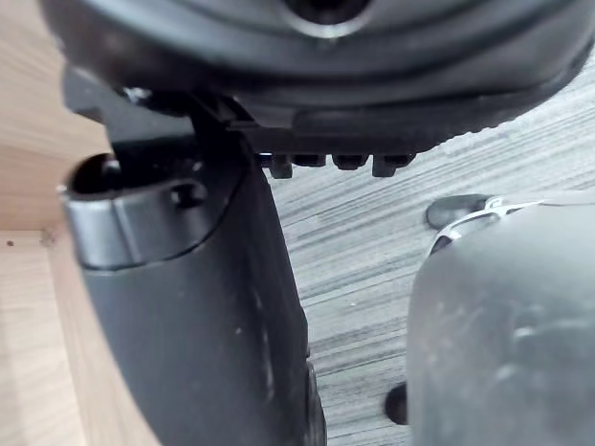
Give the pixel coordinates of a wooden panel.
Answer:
(27, 367)

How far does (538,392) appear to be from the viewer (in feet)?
0.247

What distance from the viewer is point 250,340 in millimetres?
63

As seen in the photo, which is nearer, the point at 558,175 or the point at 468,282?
the point at 468,282

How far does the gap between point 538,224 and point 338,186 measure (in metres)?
0.527

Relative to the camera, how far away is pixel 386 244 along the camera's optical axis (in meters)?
0.588

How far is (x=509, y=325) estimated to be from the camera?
95 millimetres

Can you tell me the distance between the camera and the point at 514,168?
1.694 ft

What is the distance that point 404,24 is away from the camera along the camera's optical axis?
0.038m

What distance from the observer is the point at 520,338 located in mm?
89

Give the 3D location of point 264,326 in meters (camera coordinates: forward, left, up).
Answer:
(0.069, 0.008, -0.025)

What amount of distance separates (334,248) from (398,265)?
13.7 centimetres

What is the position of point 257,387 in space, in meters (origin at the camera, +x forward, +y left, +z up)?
(0.066, 0.009, -0.038)

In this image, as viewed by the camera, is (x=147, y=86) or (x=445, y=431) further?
(x=445, y=431)

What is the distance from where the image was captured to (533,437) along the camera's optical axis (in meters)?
0.071

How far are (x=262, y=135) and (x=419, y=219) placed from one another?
0.559 m

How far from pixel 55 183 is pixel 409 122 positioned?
668 mm

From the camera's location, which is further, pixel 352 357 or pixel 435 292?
pixel 352 357
